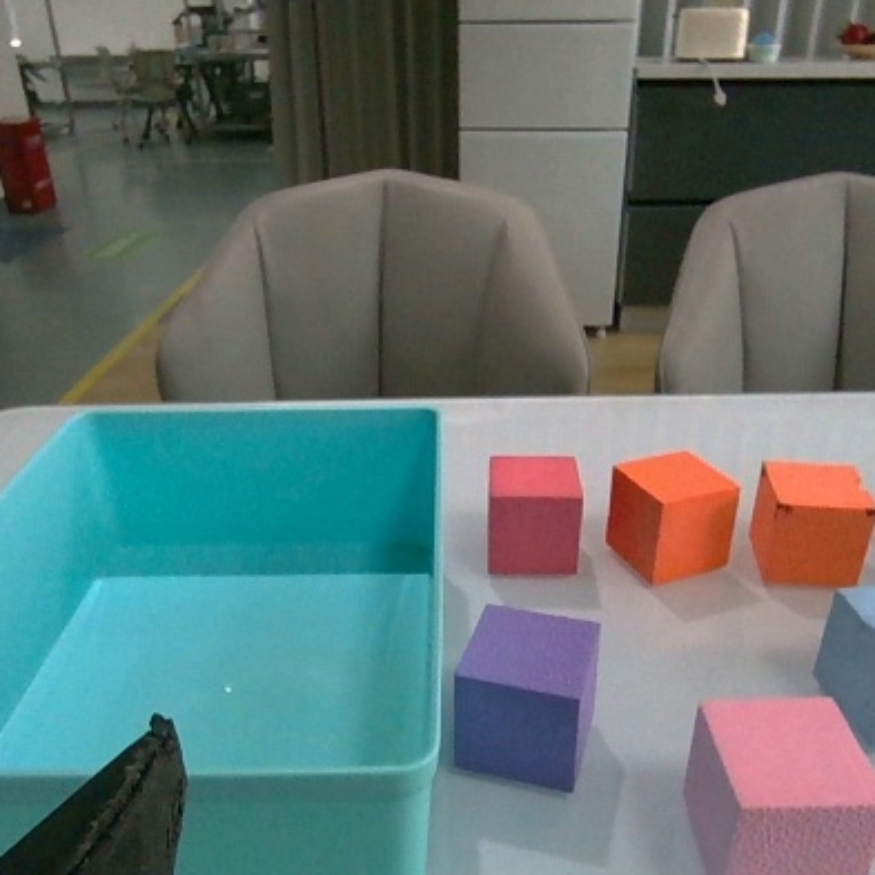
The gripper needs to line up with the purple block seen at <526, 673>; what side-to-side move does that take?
Best guess: 3.0 centimeters to the right.
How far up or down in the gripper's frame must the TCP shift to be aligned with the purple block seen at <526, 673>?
Move the gripper 18.8 centimeters down.
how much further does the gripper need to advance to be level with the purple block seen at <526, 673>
23.9 centimeters in the pointing direction.
